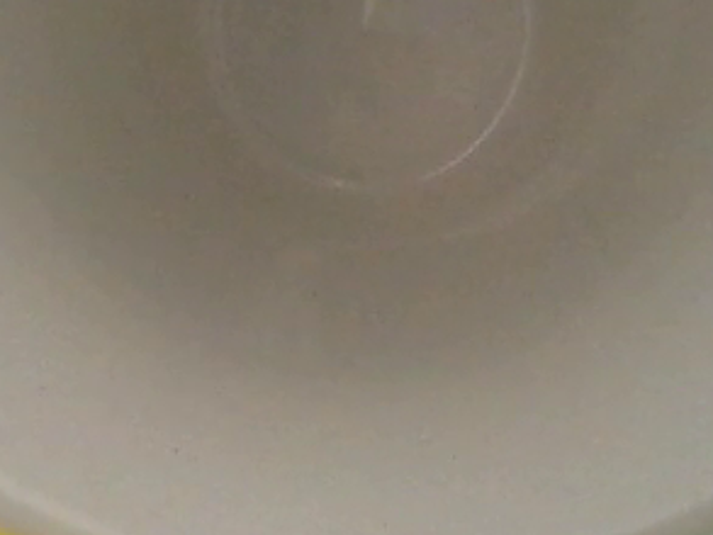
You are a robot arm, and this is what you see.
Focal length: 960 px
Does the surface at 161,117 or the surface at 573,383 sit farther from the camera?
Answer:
The surface at 161,117.
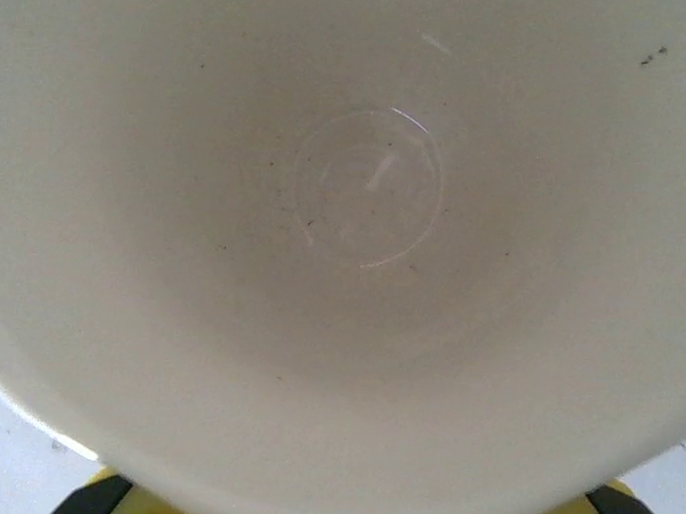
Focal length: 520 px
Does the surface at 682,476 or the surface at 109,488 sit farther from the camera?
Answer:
The surface at 682,476.
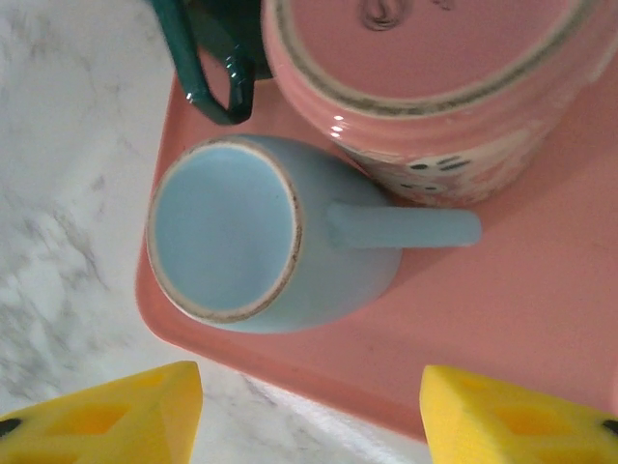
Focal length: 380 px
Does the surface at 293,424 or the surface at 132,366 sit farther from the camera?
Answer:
The surface at 132,366.
